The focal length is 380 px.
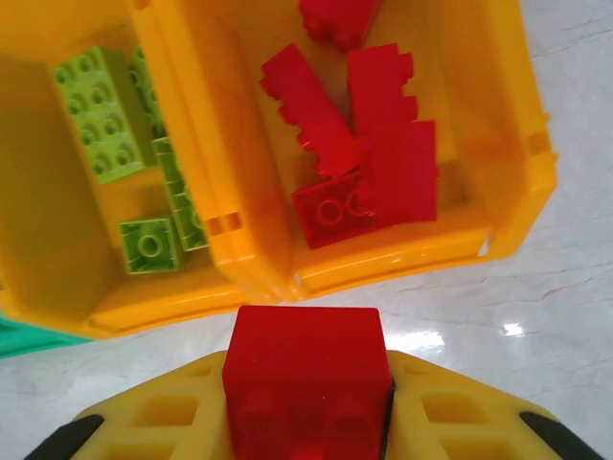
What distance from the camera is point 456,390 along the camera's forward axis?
0.07m

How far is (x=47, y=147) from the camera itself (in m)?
0.21

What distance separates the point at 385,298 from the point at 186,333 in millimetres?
137

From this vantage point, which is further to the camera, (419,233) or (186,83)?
(419,233)

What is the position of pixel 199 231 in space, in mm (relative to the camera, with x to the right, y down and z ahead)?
(-58, 0, 213)

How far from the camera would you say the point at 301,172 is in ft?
0.70

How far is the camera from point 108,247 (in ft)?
0.79

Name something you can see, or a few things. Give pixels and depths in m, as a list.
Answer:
- red-filled bin (522, 152): 0.131 m
- red brick (305, 356): 0.073 m

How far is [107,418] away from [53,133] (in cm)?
21.2

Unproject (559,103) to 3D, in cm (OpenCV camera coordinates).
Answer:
(13.3, -6.6, 19.2)

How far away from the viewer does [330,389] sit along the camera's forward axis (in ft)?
0.23

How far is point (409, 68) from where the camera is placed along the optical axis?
0.14 m

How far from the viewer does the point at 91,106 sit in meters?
0.19

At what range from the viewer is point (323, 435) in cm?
7.1

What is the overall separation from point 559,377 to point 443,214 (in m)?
0.13

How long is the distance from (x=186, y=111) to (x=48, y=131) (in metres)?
0.12

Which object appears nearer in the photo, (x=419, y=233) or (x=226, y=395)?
(x=226, y=395)

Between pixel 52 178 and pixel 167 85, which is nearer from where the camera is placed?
pixel 167 85
